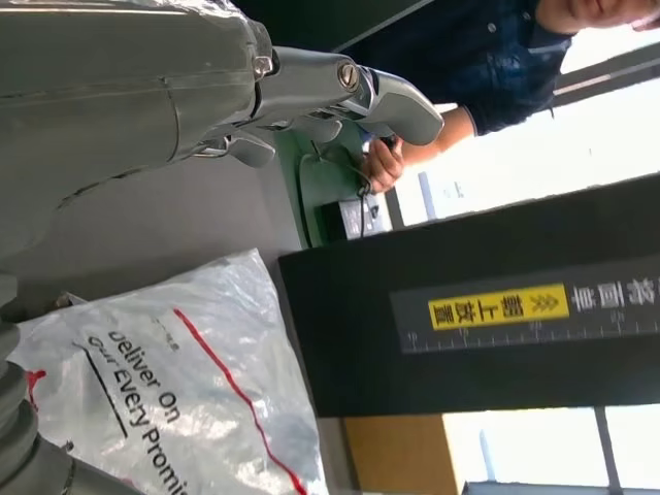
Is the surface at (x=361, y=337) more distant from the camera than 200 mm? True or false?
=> true
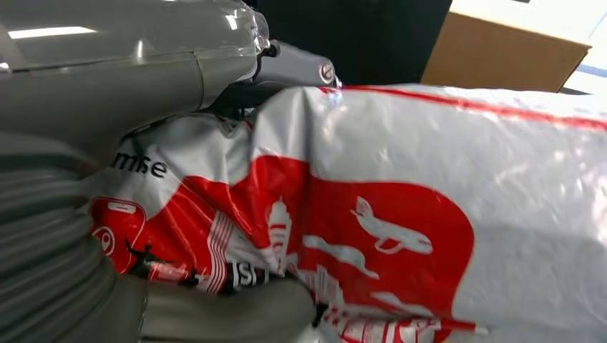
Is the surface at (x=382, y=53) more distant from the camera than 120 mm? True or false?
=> true
